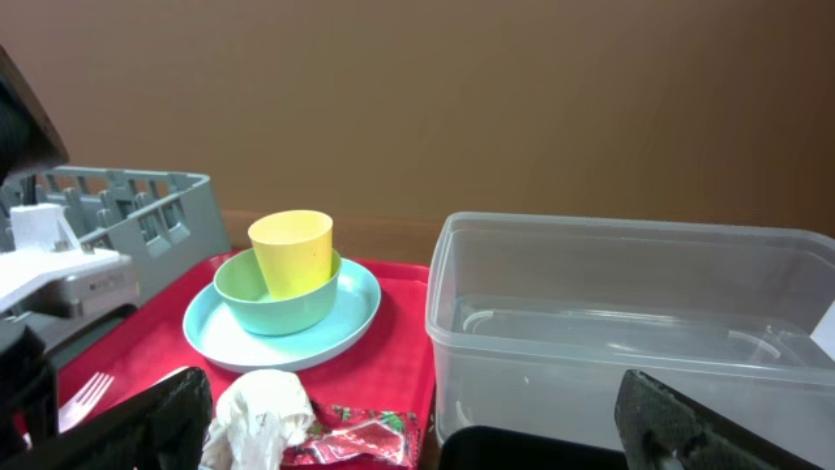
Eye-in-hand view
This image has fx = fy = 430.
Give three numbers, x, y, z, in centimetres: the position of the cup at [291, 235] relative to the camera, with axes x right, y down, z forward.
[-11.3, 0.2, 39.2]
